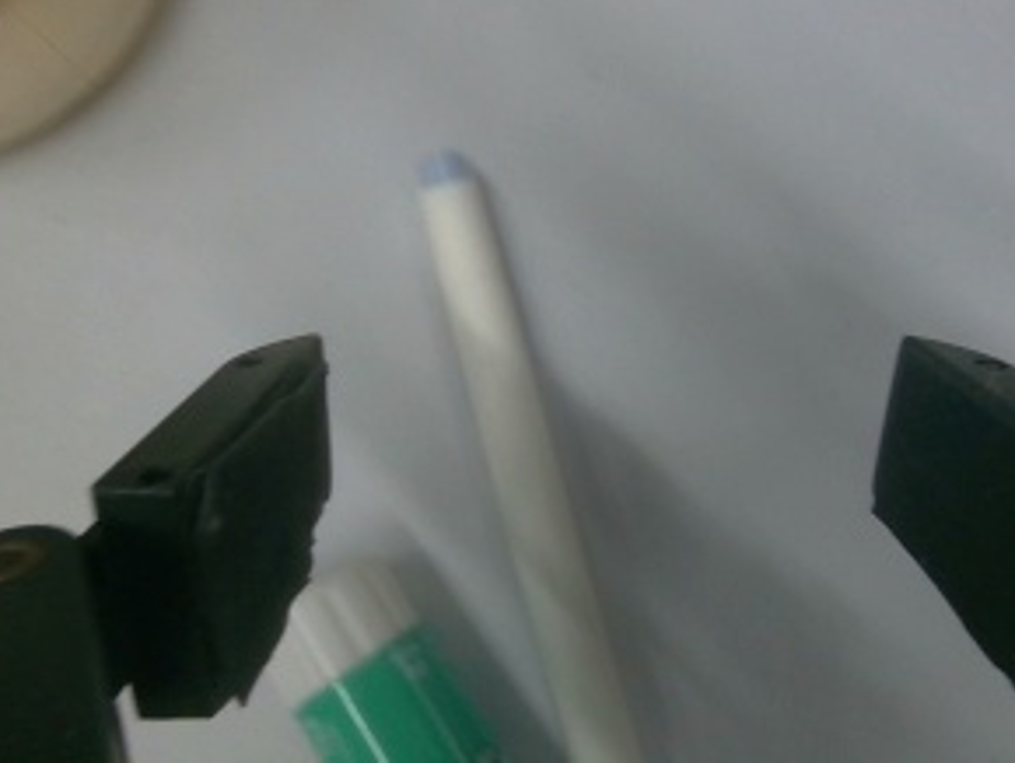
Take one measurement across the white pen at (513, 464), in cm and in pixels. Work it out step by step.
Physical span: about 1.3 cm
Endpoints: (491, 471), (555, 453)
Span in pixels = sqrt((555 - 491)^2 + (471 - 453)^2) = 66 px
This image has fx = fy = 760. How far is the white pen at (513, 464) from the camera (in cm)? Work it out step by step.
Depth = focal length * physical span / span in pixels = 760 * 1.3 / 66 = 15.0 cm
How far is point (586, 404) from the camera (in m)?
0.152
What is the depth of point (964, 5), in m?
0.169
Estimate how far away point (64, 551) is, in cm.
6.1
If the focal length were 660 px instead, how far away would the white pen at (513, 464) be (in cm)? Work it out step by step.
Depth = focal length * physical span / span in pixels = 660 * 1.3 / 66 = 13.0 cm
